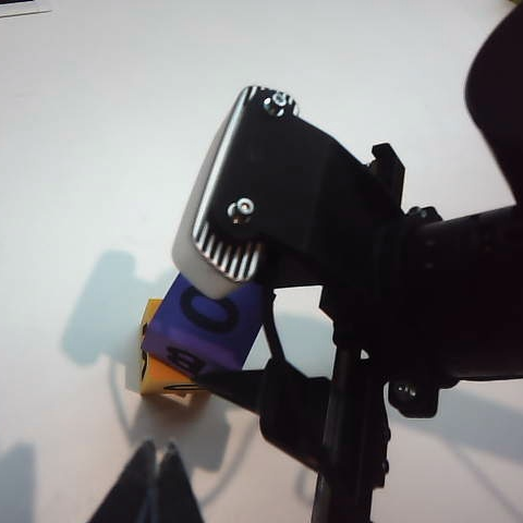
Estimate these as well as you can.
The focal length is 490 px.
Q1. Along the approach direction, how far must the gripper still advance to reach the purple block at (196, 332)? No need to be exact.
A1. 0.14m

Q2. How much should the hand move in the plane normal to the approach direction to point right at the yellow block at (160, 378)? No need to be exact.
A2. 0.02m left; 0.12m down

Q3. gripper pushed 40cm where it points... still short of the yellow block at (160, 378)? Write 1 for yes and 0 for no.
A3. 0

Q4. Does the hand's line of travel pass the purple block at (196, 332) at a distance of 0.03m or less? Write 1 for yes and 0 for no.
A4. 0

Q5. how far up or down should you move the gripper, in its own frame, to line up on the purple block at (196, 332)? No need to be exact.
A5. 0.07m down

